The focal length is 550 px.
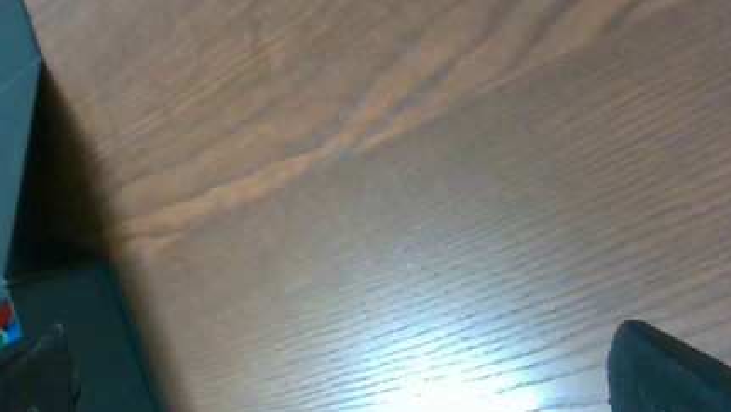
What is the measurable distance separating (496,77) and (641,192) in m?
0.09

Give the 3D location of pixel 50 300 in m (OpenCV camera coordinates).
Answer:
(-0.203, 0.061, 0.347)

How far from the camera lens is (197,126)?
36.1 cm

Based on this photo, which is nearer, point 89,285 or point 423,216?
point 423,216

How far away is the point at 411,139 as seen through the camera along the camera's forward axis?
1.002 feet

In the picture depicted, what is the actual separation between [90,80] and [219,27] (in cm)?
12.3

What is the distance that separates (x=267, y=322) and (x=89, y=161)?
0.19m

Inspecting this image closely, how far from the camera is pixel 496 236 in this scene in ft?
0.97

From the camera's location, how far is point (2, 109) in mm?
420

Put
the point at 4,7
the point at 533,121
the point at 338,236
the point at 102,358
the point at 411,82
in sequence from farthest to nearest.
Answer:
the point at 4,7, the point at 102,358, the point at 338,236, the point at 411,82, the point at 533,121

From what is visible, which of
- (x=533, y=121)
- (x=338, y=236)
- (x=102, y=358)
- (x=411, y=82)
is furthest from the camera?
(x=102, y=358)

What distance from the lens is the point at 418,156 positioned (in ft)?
1.00

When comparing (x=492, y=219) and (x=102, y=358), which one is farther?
(x=102, y=358)

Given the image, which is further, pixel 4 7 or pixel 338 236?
pixel 4 7

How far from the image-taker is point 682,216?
0.856 ft

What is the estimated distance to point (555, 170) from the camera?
0.916 ft

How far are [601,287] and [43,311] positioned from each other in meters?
0.33

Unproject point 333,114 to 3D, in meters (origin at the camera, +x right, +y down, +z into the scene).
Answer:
(-0.019, -0.054, 0.322)

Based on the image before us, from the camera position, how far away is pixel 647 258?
0.27 m

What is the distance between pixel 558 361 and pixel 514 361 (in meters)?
0.02

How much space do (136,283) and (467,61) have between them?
0.28 meters

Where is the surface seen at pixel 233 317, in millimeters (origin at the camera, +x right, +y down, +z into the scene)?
(-89, 74, 369)

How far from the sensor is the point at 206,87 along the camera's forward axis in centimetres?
35.4
